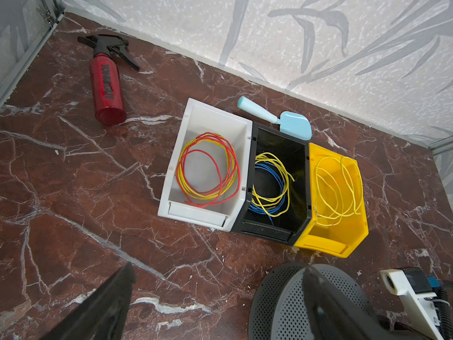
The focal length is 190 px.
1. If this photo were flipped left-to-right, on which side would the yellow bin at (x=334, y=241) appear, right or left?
left
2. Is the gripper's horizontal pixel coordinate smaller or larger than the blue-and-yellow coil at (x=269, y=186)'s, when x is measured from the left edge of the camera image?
smaller
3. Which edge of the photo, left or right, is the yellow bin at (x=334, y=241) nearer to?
right
